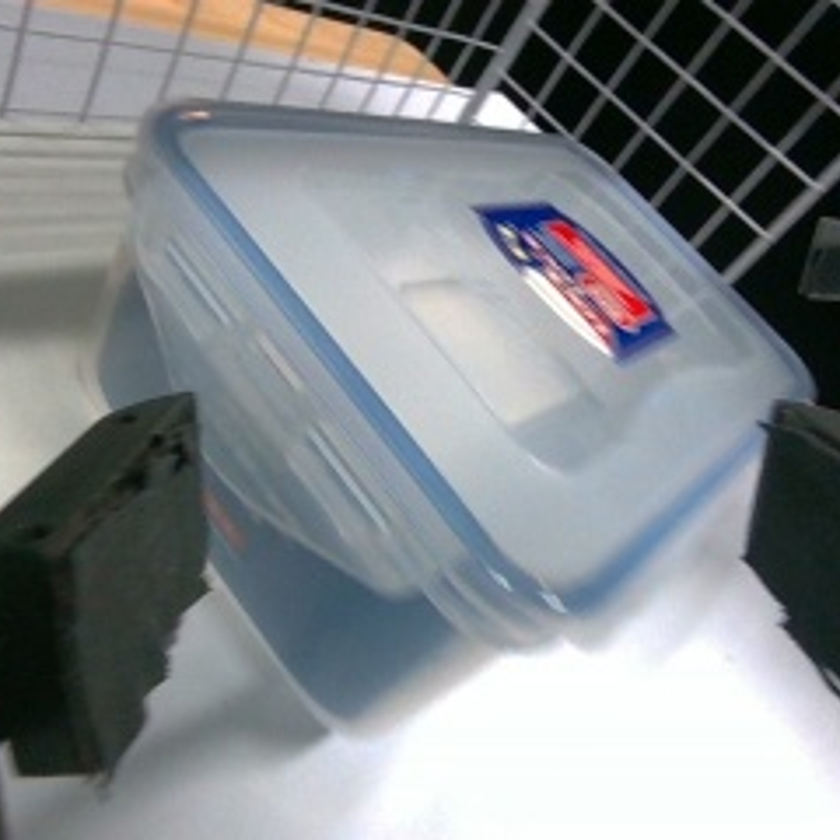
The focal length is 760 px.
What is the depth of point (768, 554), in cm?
10.2
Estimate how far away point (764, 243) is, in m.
0.320
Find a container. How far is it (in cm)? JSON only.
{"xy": [477, 365], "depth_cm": 15.3}
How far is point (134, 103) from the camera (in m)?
0.272
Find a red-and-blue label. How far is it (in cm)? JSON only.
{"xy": [575, 274], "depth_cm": 20.2}
